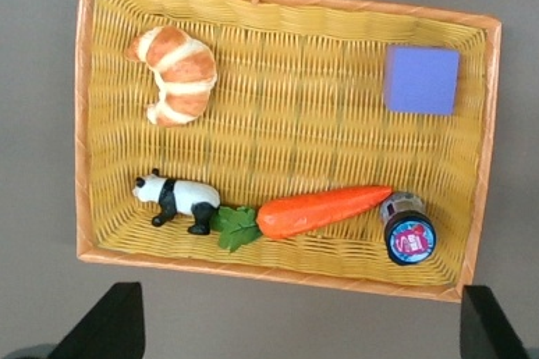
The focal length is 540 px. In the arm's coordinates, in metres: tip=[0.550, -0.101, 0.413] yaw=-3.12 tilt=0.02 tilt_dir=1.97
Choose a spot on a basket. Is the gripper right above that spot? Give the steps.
Basket: pixel (295, 121)
Going straight down, the gripper lands at: (323, 130)
Gap right in the picture ≈ -0.030 m
Gap up in the picture ≈ 0.009 m
Picture right, in the arm's axes = (cos(yaw), sin(yaw)) = (cos(-3.12), sin(-3.12)) = (-1.000, -0.022)
Picture up, in the arm's axes = (-sin(yaw), cos(yaw)) = (0.022, -1.000)
Move = gap right × picture right + gap up × picture up = -0.030 × (-1.000, -0.022) + 0.009 × (0.022, -1.000) = (0.030, -0.008) m
New position = tip + move = (0.550, -0.101) + (0.030, -0.008) = (0.580, -0.109) m
Length of the move = √(0.030² + (-0.008)²) = 0.031 m
Lined up (within 0.02 m)? 0.031 ≥ 0.02, so no
